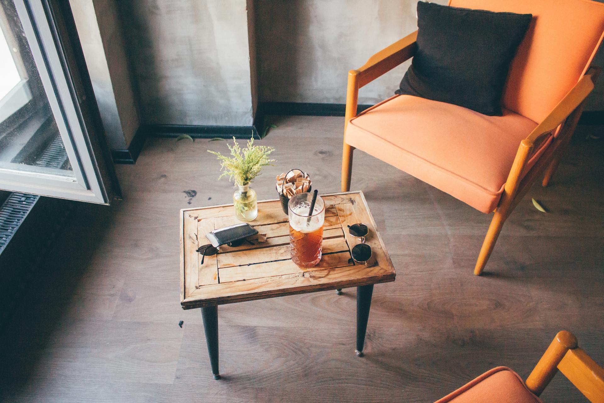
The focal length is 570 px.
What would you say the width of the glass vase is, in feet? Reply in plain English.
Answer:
I'd put it at 0.2 feet.
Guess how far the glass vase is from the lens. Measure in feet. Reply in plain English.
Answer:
4.4 feet from the camera.
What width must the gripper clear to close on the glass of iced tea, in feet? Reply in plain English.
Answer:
Maybe 0.2 feet.
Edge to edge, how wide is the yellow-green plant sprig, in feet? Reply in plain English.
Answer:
Best guess: 0.4 feet.
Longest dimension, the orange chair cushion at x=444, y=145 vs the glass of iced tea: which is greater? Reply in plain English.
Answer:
That would be the orange chair cushion.
